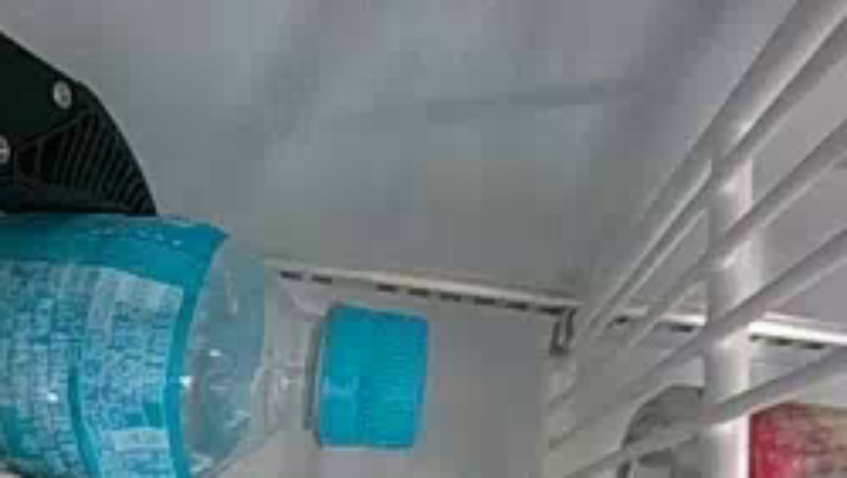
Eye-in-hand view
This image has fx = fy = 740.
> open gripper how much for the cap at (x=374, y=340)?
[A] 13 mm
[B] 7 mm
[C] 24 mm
C
